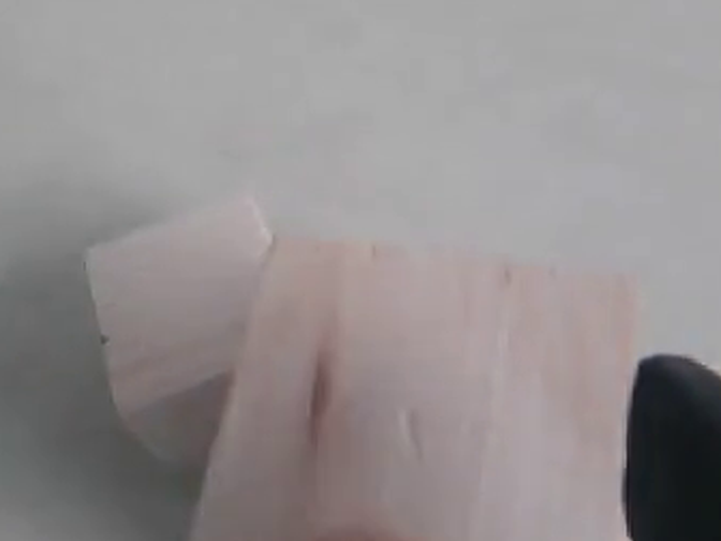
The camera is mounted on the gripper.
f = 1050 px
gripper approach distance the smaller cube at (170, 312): 0.136 metres.
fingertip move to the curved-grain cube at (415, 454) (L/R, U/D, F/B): 0.019 metres right, 0.018 metres down, 0.024 metres forward.
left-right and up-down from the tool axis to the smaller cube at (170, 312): 0.025 metres left, 0.058 metres down.
